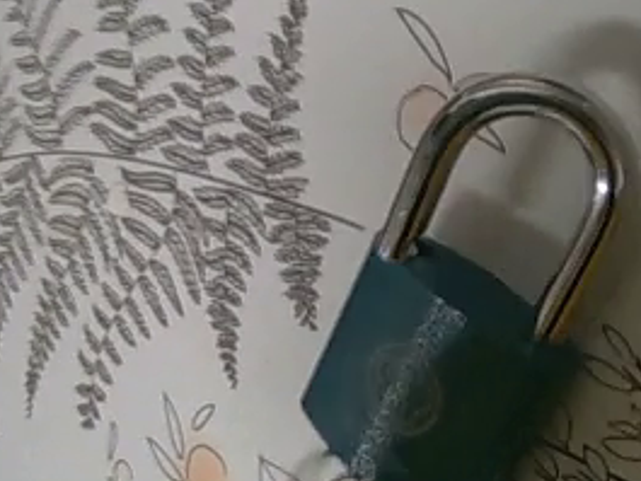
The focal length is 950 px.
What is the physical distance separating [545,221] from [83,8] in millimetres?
101

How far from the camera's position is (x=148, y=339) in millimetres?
153

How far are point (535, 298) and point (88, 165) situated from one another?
0.308 feet

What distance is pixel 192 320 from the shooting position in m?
0.145

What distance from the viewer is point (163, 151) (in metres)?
0.149

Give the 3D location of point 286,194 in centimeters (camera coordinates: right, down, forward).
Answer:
(-0.5, -0.6, 12.8)

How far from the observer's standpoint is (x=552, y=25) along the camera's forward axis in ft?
0.318

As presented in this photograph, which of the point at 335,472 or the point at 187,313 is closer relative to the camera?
the point at 335,472

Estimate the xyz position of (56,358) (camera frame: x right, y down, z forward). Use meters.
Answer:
(-0.050, 0.022, 0.177)

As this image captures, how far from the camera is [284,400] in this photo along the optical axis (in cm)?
12.9

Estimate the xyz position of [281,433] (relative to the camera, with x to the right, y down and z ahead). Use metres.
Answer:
(-0.005, 0.026, 0.130)

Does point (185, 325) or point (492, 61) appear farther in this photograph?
point (185, 325)

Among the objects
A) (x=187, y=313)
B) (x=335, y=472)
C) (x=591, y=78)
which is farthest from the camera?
(x=187, y=313)

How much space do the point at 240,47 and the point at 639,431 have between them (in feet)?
0.246

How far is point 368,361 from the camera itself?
0.104m

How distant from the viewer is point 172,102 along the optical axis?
14.7cm

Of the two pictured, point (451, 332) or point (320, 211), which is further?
point (320, 211)

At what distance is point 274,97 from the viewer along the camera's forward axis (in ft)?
0.423

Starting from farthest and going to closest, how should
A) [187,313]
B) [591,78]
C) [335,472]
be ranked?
1. [187,313]
2. [335,472]
3. [591,78]

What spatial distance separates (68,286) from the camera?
0.172 meters

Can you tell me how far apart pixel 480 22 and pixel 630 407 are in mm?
43

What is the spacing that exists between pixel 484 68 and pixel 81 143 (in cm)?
8.8

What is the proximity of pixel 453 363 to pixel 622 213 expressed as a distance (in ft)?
0.072
